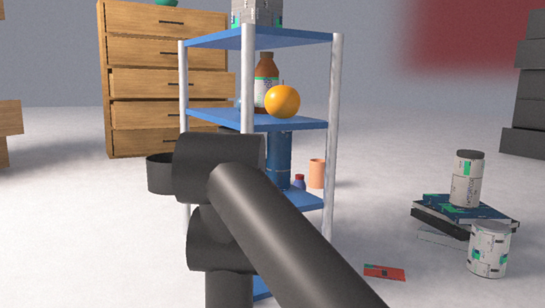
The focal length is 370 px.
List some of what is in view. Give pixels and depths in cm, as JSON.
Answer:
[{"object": "card", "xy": [384, 272], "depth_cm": 79.5}, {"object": "can", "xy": [488, 249], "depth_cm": 76.9}, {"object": "mug", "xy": [316, 173], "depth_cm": 138.5}, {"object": "book", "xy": [464, 213], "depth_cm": 94.1}]

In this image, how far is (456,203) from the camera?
0.983 m

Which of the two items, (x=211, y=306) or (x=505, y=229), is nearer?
(x=211, y=306)

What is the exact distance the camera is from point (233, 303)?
1.662 ft

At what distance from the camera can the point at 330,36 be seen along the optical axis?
25.81 inches

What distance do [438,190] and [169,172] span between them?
1.010 m

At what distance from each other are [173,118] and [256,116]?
1133mm

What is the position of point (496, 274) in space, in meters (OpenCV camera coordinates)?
(0.472, 0.253, 0.775)

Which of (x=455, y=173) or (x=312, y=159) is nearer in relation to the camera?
(x=455, y=173)

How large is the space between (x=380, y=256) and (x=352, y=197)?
44.4 centimetres

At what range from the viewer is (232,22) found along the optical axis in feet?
2.381

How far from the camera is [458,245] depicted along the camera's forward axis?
3.015ft

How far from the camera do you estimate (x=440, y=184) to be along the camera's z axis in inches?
59.15

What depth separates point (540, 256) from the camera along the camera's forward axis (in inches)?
35.19

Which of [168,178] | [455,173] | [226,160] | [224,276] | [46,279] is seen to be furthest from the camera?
[168,178]

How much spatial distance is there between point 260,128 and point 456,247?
2.074ft

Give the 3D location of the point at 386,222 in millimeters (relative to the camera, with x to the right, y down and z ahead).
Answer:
(335, 202, 1082)

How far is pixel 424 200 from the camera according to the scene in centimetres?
109.4
